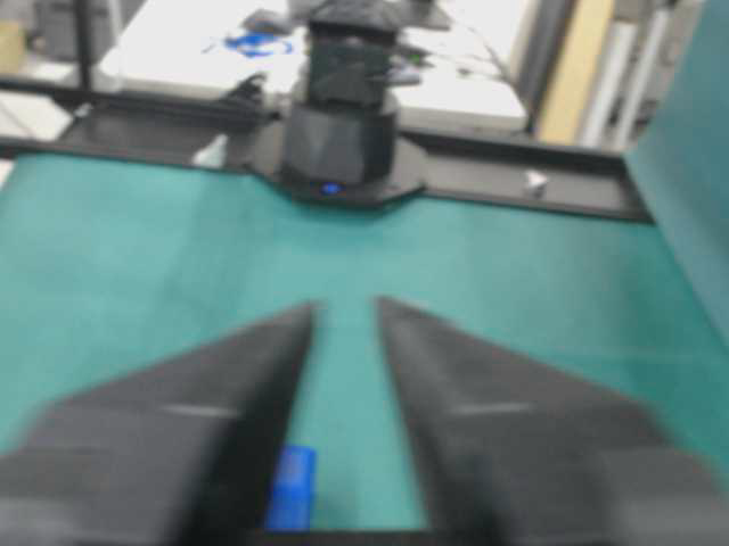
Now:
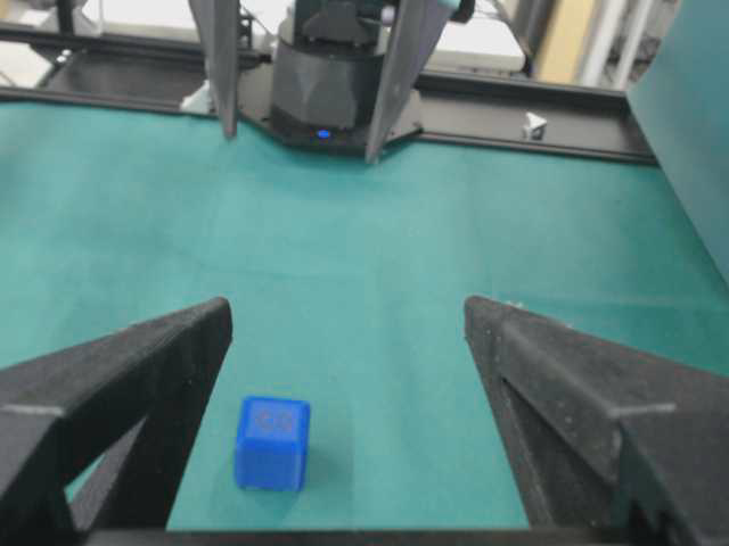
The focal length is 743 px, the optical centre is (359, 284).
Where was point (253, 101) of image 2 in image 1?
[264, 157]
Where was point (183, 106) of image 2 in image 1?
[198, 160]
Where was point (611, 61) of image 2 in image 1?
[611, 122]
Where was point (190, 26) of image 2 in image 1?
[206, 84]
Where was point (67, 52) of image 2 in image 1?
[86, 107]
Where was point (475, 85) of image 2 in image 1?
[478, 145]
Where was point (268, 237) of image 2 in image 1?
[277, 287]
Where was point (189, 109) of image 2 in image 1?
[203, 163]
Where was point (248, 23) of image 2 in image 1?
[260, 82]
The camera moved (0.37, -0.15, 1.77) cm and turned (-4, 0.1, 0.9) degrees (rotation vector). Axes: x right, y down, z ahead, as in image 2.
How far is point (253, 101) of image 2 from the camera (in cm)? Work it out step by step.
Match in image 1: (264, 157)
Lens distortion: small
With the camera's turn undone = (264, 157) rotated by (4, -0.1, -0.9) degrees = (259, 104)
Parallax in x = 259 - 253 = 6 px, too small to triangulate
Depth ≈ 74.1 cm
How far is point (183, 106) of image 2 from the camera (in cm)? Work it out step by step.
Match in image 1: (198, 160)
Lens distortion: small
With the camera's turn undone = (198, 160) rotated by (4, -0.1, -0.9) degrees = (192, 109)
Parallax in x = 192 - 183 = 9 px, too small to triangulate
Depth ≈ 73.0 cm
